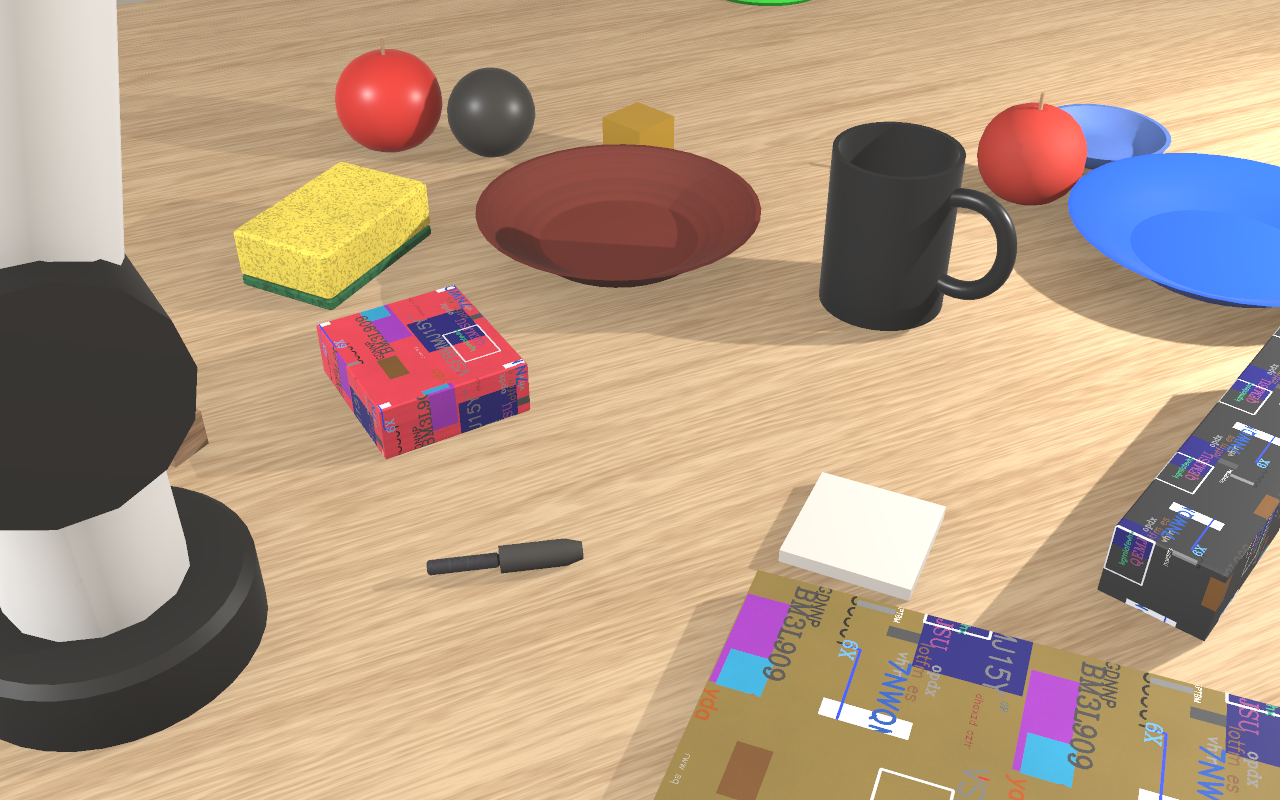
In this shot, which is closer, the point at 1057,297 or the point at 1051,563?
the point at 1051,563

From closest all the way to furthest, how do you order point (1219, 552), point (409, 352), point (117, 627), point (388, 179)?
point (117, 627) → point (1219, 552) → point (409, 352) → point (388, 179)

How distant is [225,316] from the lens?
710 mm

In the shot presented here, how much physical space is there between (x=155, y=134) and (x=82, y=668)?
527 mm

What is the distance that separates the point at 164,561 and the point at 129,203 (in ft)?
1.324

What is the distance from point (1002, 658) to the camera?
0.497 m

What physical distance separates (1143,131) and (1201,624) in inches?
17.94

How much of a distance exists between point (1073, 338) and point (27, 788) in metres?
0.526

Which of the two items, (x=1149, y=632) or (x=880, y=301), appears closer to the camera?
(x=1149, y=632)

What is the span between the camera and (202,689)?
1.589ft

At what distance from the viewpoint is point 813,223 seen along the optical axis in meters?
0.793

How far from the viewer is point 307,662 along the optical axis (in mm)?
511

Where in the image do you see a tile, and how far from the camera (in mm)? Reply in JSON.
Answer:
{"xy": [863, 535], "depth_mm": 560}

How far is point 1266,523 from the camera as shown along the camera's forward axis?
526 mm

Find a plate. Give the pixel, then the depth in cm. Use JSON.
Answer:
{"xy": [618, 213], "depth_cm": 79.4}

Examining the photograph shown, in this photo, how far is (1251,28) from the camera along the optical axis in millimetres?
1049

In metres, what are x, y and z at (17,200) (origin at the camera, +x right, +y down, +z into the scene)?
(-0.180, -0.058, 0.381)

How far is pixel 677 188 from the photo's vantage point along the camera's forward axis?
805 mm

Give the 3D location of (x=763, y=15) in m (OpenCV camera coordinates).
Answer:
(0.100, -0.313, 1.073)
